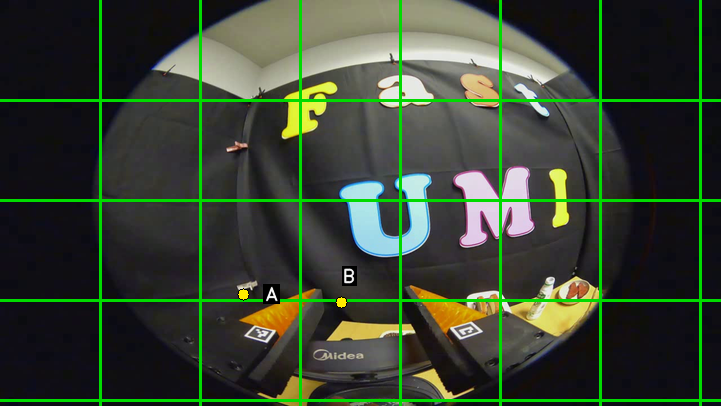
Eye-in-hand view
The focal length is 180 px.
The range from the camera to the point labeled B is 642 mm.
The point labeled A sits 591 mm from the camera.
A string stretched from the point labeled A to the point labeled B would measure 451 mm.
